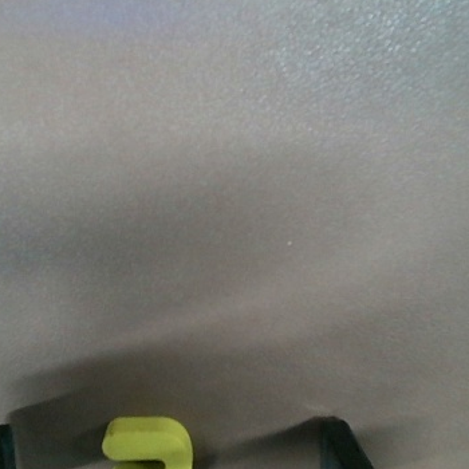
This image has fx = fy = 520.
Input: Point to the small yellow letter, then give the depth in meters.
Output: <149, 461>, 0.148 metres
